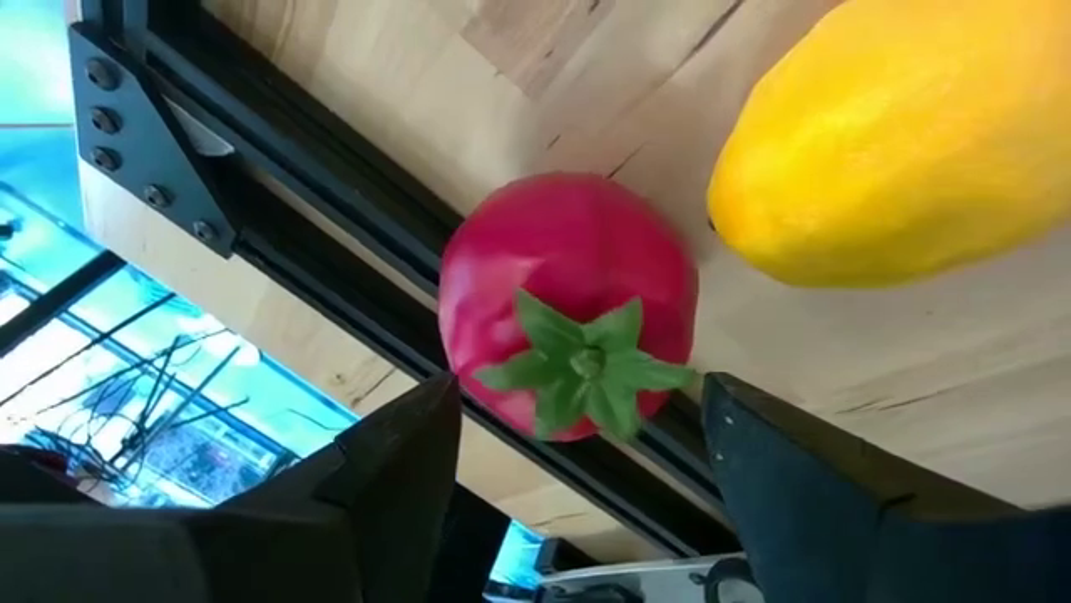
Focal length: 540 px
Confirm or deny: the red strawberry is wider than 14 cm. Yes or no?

No.

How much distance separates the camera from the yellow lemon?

8.0 cm.

